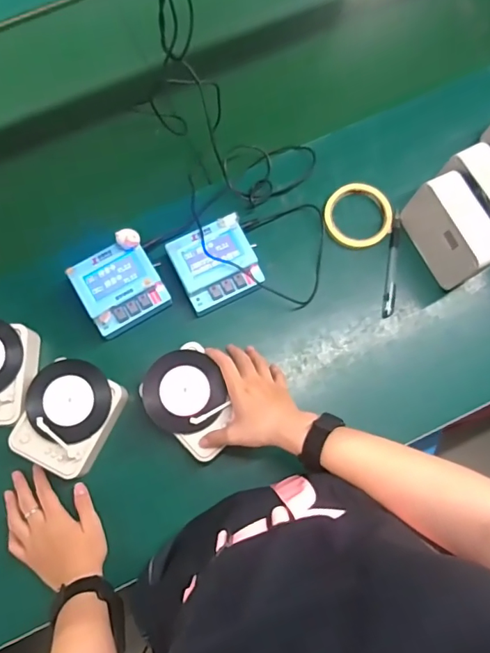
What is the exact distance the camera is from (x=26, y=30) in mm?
830

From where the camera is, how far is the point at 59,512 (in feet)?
1.812

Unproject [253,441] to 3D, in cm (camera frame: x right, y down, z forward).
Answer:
(0.9, 12.8, 51.4)

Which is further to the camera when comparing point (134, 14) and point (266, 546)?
point (134, 14)

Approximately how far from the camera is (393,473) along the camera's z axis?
0.422m

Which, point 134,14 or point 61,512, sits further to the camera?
point 134,14

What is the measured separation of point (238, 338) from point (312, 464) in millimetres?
219

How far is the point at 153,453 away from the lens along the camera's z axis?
0.619 m

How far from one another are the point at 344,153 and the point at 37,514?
641 mm

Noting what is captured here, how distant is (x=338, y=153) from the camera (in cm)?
70.9

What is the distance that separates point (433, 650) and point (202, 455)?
0.375m

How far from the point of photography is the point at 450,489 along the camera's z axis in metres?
0.389

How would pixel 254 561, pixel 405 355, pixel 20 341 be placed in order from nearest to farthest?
1. pixel 254 561
2. pixel 20 341
3. pixel 405 355

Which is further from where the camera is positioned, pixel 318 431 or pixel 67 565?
pixel 67 565

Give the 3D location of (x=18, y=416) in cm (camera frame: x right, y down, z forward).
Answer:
(-27.6, 11.0, 56.1)

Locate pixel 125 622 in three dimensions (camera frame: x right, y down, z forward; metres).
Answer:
(-0.143, 0.354, 0.543)

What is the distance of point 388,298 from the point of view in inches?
25.63

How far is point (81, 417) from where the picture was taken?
0.560 metres

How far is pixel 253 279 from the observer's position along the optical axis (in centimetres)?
61.8

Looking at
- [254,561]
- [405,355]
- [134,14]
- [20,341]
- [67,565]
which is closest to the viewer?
[254,561]

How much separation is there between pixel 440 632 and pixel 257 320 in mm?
454

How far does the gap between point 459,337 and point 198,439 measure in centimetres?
38.4

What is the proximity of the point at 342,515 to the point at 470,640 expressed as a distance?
0.167m
